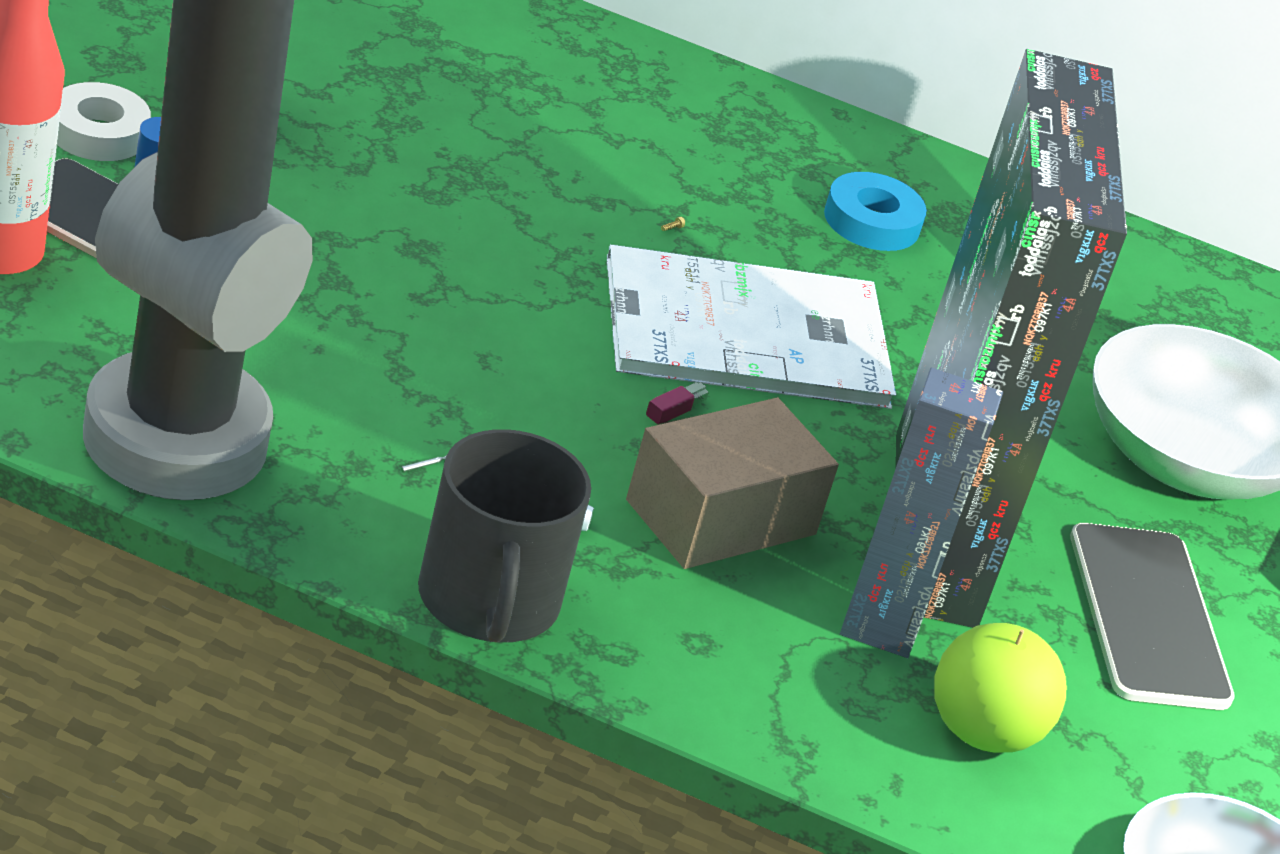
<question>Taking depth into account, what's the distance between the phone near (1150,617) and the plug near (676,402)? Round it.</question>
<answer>About 0.3 m, straight-line.</answer>
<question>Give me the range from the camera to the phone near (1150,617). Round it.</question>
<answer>Approximately 1.9 m.</answer>
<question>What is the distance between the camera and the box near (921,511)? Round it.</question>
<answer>Roughly 1.8 m.</answer>
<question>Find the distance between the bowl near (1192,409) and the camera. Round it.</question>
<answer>I'd estimate 2.1 m.</answer>
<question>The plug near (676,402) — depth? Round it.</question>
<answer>Approximately 2.0 m.</answer>
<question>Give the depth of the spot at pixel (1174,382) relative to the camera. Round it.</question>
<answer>About 2.1 m from the camera.</answer>
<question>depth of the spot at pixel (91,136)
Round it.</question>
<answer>Its depth is about 2.1 m.</answer>
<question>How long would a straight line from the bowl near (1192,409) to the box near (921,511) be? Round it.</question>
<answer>Straight line: 0.4 m.</answer>
